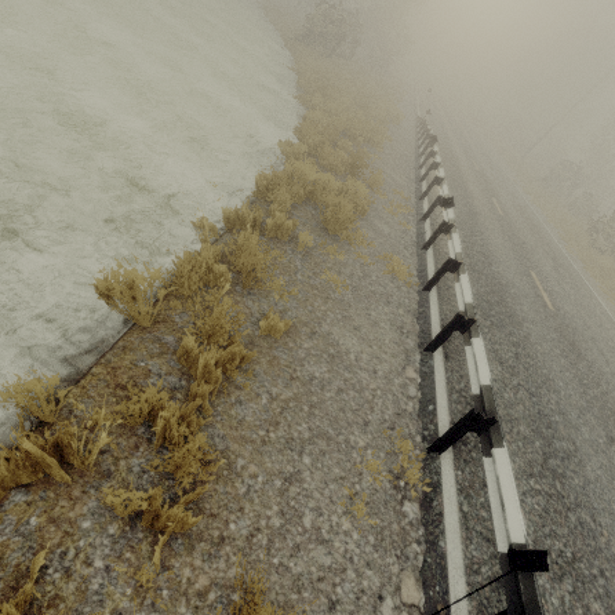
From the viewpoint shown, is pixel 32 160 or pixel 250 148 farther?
pixel 250 148

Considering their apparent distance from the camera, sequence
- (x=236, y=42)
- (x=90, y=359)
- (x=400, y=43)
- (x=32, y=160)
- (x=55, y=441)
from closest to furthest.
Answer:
1. (x=55, y=441)
2. (x=90, y=359)
3. (x=32, y=160)
4. (x=236, y=42)
5. (x=400, y=43)

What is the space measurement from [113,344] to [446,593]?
3.86 m

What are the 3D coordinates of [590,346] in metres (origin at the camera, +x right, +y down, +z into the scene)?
(6.73, 0.92, 10.50)

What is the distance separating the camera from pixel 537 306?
10730 mm

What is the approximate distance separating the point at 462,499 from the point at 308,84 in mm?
18540

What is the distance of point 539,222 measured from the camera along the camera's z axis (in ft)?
69.6

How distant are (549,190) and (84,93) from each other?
33615mm

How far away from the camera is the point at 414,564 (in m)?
4.09

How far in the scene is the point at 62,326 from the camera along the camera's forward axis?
4.65 m

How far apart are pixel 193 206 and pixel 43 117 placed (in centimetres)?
309

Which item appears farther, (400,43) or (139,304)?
(400,43)

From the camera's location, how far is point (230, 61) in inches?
682

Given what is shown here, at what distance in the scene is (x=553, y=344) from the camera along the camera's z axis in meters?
9.37

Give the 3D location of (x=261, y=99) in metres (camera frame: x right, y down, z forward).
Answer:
(-1.59, -7.15, 14.93)

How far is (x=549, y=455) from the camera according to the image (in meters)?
6.13

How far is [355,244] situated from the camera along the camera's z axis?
883cm

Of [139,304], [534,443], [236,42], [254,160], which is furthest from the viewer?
[236,42]

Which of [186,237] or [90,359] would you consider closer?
[90,359]

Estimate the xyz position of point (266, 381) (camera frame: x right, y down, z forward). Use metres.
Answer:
(-0.45, 0.80, 4.89)

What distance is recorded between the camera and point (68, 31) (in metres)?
11.4

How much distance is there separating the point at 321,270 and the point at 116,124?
5.31m
